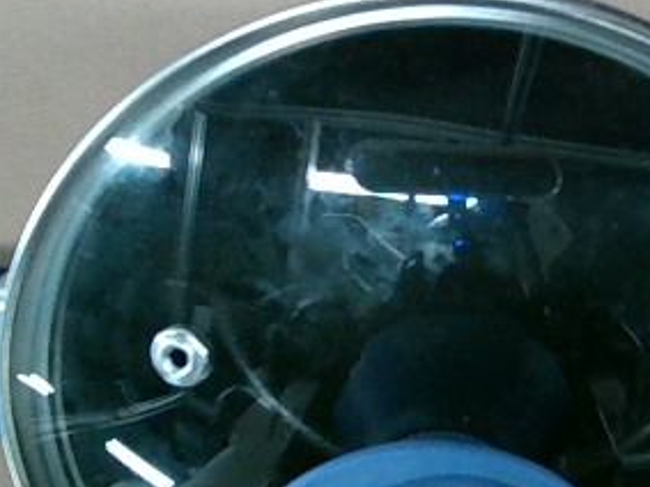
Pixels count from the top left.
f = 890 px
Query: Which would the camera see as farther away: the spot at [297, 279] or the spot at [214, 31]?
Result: the spot at [214, 31]
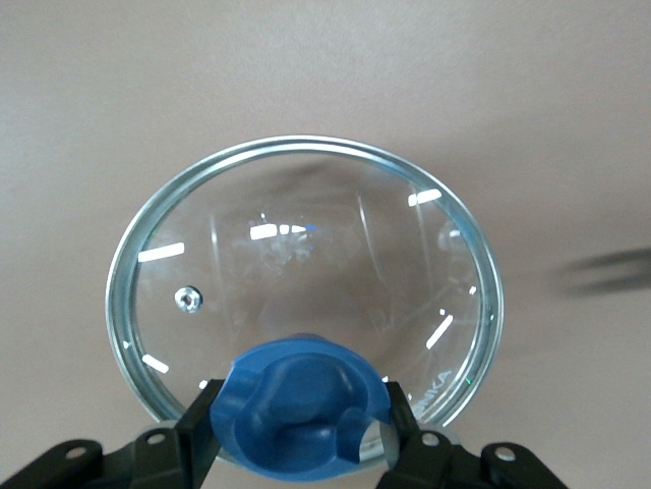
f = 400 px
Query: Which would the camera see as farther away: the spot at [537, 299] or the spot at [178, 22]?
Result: the spot at [537, 299]
